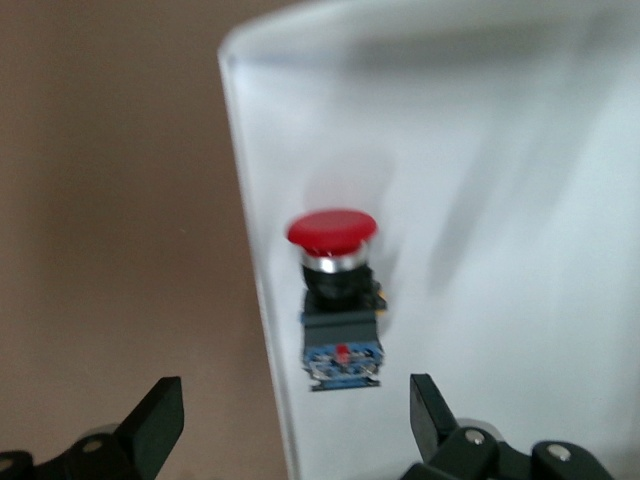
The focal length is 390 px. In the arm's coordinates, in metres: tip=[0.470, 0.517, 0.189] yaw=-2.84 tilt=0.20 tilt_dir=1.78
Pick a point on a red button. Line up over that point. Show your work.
Red button: at (335, 300)
Going straight down, the gripper lands at: (307, 285)
Gap right in the image ≈ 0.019 m
Gap up in the image ≈ -0.007 m
Image right, in the arm's axes = (cos(yaw), sin(yaw)) = (cos(-2.84), sin(-2.84)) = (-0.955, -0.297)
Image up, in the arm's axes = (-sin(yaw), cos(yaw)) = (0.297, -0.955)
Move = gap right × image right + gap up × image up = 0.019 × (-0.955, -0.297) + (-0.007) × (0.297, -0.955) = (-0.020, 0.001) m
Target = tip + move = (0.470, 0.517) + (-0.020, 0.001) = (0.450, 0.518) m
Distance to move = √((-0.020)² + 0.001²) = 0.02002 m
Lined up already (within 0.02 m)? 0.02002 ≥ 0.02, so no
